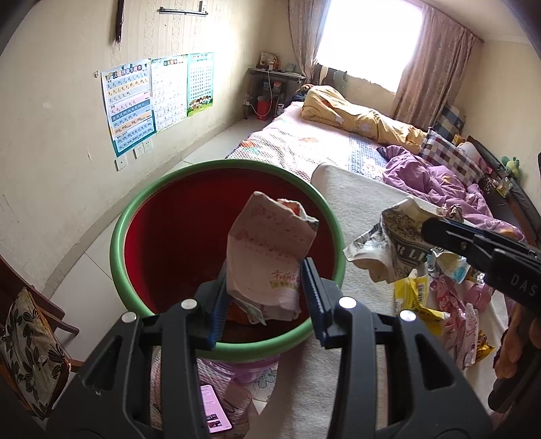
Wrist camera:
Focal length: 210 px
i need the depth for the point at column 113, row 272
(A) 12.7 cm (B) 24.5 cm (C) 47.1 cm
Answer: A
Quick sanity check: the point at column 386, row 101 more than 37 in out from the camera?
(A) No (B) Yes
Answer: B
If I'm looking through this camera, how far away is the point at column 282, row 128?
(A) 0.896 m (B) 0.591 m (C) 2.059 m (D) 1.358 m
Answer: D
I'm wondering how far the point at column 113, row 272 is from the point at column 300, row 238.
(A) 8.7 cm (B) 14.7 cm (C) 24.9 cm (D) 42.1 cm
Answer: B
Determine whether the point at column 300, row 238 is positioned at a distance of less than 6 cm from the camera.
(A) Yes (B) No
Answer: B
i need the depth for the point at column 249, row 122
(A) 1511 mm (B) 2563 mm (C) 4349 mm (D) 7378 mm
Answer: B
